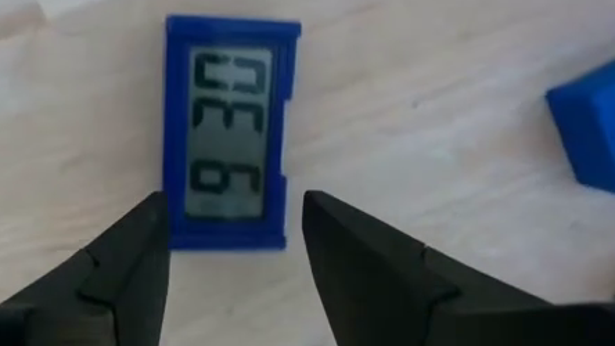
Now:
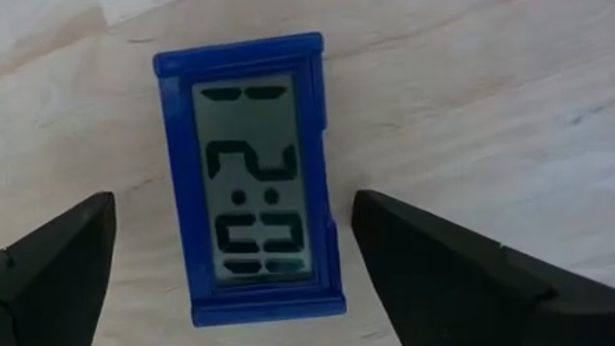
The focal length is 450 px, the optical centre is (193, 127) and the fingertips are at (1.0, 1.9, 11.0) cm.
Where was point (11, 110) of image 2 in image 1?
out of view
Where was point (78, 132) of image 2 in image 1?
[17, 114]
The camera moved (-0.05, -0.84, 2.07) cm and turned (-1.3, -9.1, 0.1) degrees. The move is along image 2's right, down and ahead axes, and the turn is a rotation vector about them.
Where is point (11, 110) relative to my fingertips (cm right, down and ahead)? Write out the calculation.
Same point in image 1: out of view, so can't triangulate
Estimated depth ≈ 11.6 cm
Right of the camera = (x - centre x) × depth / focal length = (11 - 193) × 11.6 / 450 = -4.7 cm
Down from the camera = (y - centre y) × depth / focal length = (110 - 127) × 11.6 / 450 = -0.4 cm
Offset = (right, down, depth) - fingertips = (-4.7, -0.4, 11.6) - (1.0, 1.9, 11.0) = (-5.7, -2.3, 0.6) cm
Between the fingers? no
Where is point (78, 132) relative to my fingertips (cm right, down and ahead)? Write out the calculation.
Same point in image 1: (17, 114)
Lens distortion: small
Without the rotation = (17, 114) rotated by (1.3, 9.1, -0.1) degrees = (95, 105)
Parallax in y = 105 - 132 = -27 px
Pixels from centre = 105 - 127 = -22 px
Depth = (focal length × move down - pixels from centre × move ahead) / parallax = (450 × (-0.84) - (-22) × 2.07) / (-27) = (-378 - (-45.54)) / (-27) = -332.46 / (-27) = 12.3 cm
Right of the camera = (x - centre x) × depth / focal length = (78 - 193) × 12.3 / 450 = -3.1 cm
Down from the camera = (y - centre y) × depth / focal length = (132 - 127) × 12.3 / 450 = 0.1 cm
Offset = (right, down, depth) - fingertips = (-3.1, 0.1, 12.3) - (1.0, 1.9, 11.0) = (-4.1, -1.8, 1.3) cm
Between the fingers? no
